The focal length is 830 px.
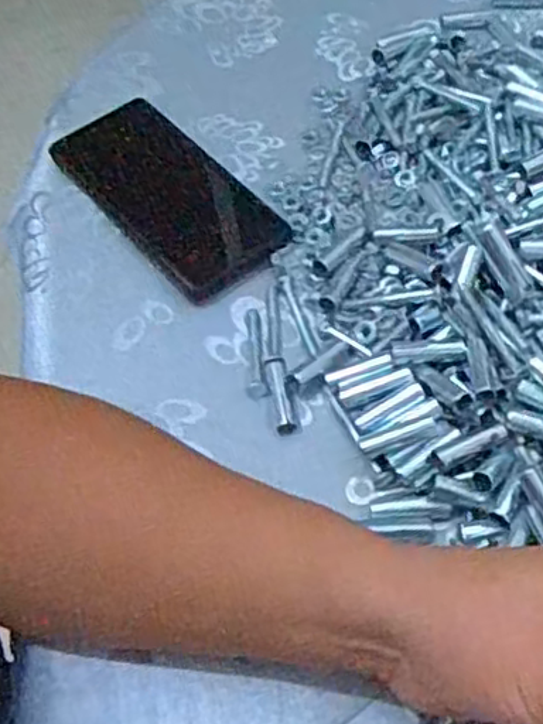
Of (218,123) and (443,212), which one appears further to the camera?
(218,123)

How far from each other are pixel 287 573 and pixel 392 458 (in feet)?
0.36

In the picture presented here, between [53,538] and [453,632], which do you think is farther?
[53,538]

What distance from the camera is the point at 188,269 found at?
1.643ft

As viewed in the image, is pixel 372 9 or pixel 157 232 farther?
pixel 372 9

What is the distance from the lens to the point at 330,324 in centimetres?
46.6

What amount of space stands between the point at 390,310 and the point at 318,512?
0.532ft

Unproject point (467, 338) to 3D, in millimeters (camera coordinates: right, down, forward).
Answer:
(105, -13, 433)

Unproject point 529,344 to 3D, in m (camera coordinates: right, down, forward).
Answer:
(0.136, -0.009, 0.426)

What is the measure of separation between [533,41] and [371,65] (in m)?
0.12

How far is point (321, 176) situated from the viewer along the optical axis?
529 millimetres

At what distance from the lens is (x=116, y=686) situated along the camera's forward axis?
14.89 inches

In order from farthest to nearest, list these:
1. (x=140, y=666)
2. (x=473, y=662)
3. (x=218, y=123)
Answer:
1. (x=218, y=123)
2. (x=140, y=666)
3. (x=473, y=662)

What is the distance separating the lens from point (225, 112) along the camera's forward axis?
56.9 cm

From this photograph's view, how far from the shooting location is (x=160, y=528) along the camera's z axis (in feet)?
1.12

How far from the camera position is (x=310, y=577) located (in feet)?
1.04

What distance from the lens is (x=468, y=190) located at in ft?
1.63

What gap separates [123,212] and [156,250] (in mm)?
36

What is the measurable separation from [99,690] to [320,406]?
0.559 ft

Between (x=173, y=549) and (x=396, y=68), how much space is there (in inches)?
15.02

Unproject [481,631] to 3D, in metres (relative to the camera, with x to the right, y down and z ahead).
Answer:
(0.073, 0.093, 0.285)

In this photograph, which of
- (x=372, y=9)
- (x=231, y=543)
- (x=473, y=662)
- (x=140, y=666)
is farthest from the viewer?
(x=372, y=9)

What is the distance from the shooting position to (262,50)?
0.59 meters
